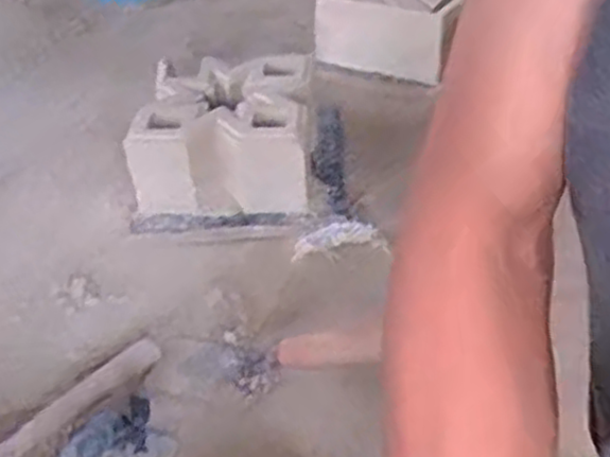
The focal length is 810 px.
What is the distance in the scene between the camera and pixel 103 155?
107.7cm

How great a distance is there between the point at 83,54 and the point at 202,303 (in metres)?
0.656

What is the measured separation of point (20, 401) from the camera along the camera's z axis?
2.419ft

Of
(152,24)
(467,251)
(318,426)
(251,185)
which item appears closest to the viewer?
(467,251)

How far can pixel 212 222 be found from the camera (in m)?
0.927

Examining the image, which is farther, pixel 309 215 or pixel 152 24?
pixel 152 24

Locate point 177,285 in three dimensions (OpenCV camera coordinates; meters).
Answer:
(-0.136, 0.061, 0.859)

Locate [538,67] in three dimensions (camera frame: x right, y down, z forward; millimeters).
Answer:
(78, -54, 273)

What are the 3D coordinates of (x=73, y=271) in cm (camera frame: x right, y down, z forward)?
(-25.2, 4.7, 87.3)

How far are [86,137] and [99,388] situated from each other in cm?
49.4

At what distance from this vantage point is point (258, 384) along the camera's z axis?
29.58 inches

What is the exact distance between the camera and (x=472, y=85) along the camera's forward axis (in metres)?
0.309

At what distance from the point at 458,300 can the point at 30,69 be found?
41.00 inches

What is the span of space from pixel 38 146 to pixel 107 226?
0.237 meters

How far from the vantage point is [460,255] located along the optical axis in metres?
0.315

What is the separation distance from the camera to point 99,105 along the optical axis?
1.201m

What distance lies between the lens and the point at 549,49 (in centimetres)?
26.7

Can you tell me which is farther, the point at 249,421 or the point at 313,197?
the point at 313,197

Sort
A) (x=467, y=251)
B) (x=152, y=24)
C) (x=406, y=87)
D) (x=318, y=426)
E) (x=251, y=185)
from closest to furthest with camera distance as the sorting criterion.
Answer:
(x=467, y=251) → (x=318, y=426) → (x=251, y=185) → (x=406, y=87) → (x=152, y=24)

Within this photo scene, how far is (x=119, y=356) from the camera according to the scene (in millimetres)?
759

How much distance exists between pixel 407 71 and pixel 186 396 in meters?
0.624

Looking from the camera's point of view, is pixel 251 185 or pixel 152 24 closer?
pixel 251 185

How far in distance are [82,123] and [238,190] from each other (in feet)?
1.135
